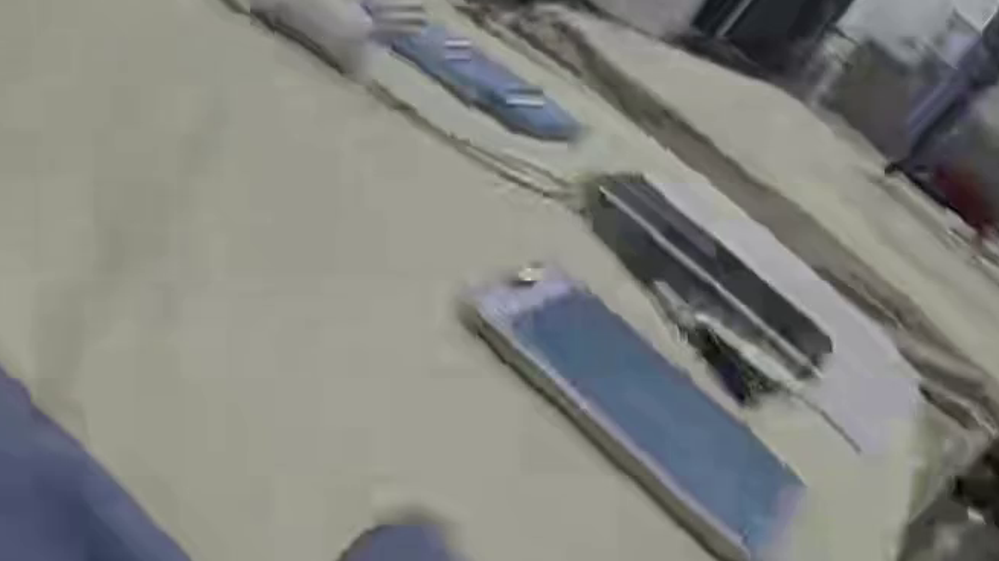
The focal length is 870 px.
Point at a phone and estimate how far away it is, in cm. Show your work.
Location: (565, 342)
Opposite edges: (509, 282), (782, 537)
Apparent size = sqrt((782 - 509)^2 + (537 - 282)^2) = 374 px
True size ≈ 14.9 cm
Depth = focal length * true size / apparent size = 870 * 14.9 / 374 = 34.7 cm
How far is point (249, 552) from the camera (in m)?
0.205
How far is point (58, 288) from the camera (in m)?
0.232
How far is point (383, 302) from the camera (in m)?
0.314
